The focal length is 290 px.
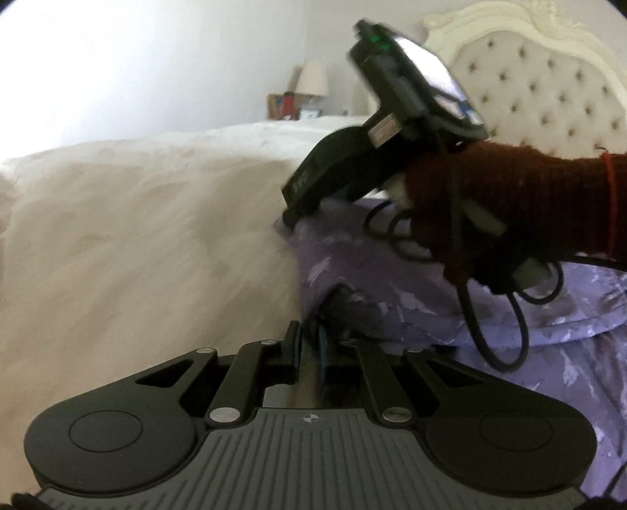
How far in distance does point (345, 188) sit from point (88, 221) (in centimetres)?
23.0

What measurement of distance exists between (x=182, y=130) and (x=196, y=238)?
3.879ft

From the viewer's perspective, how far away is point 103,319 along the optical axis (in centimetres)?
13.7

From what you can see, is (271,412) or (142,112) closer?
(271,412)

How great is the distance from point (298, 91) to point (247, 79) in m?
0.285

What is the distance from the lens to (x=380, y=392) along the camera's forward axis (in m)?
0.069

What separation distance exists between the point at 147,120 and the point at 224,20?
2.037 ft

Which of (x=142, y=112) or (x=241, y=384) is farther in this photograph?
(x=142, y=112)

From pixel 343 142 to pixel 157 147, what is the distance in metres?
0.365

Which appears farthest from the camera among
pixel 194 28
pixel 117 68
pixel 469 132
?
pixel 194 28

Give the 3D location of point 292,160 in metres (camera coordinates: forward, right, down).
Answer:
(0.412, -0.023, -0.151)

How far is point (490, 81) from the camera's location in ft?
3.077

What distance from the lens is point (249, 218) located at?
0.857 feet

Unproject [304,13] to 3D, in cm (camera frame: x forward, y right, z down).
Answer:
(127.1, -2.8, -148.6)

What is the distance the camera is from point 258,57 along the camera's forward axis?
4.087 ft

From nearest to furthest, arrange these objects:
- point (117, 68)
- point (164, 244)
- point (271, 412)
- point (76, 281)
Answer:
point (271, 412) → point (76, 281) → point (164, 244) → point (117, 68)

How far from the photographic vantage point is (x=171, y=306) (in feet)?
0.520

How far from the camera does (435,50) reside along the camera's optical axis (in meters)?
1.024

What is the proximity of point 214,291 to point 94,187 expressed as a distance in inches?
8.99

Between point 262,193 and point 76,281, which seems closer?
point 76,281

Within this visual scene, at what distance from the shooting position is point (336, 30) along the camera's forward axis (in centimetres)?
128.4

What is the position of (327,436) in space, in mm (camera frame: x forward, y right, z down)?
(55, 4, 37)

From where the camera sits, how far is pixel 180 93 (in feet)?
3.418
